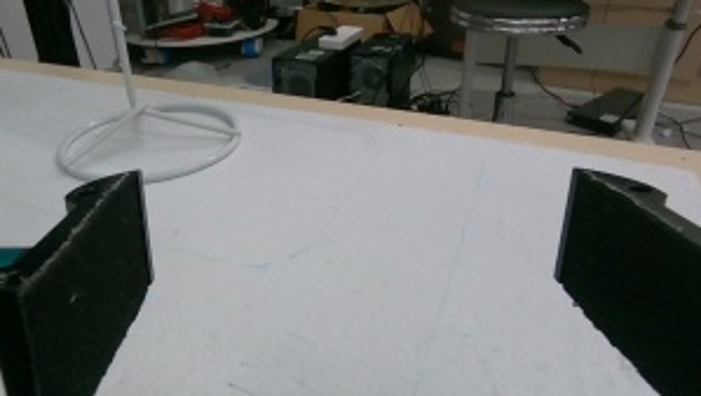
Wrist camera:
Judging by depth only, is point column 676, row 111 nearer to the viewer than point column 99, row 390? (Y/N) N.
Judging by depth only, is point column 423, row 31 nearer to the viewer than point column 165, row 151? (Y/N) N.
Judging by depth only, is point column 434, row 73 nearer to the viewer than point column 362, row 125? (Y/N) N.
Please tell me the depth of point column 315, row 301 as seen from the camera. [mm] Maybe 234 mm.
